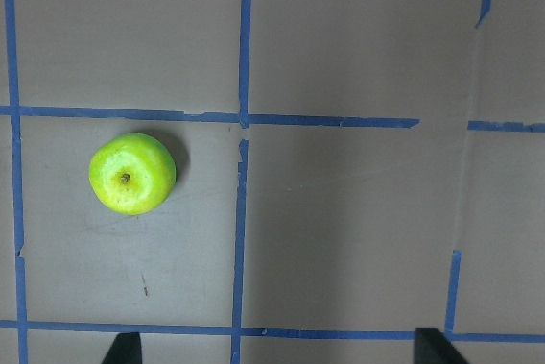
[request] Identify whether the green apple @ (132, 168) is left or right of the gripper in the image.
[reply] Left
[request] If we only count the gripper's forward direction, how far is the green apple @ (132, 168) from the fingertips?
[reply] 26.0 centimeters
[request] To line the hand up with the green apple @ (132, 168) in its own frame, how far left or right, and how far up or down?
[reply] Left: 11.5 centimeters, up: 3.8 centimeters
